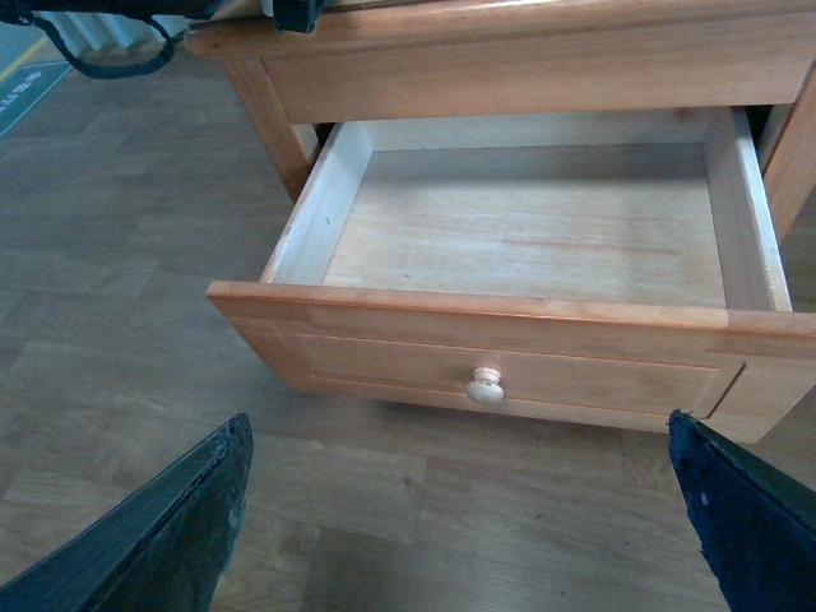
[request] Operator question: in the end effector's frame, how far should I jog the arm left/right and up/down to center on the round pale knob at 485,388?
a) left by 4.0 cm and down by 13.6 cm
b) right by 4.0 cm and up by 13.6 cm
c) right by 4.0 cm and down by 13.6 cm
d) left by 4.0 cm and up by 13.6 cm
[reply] c
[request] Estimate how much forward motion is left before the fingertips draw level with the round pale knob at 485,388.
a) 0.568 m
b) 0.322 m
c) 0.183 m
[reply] c
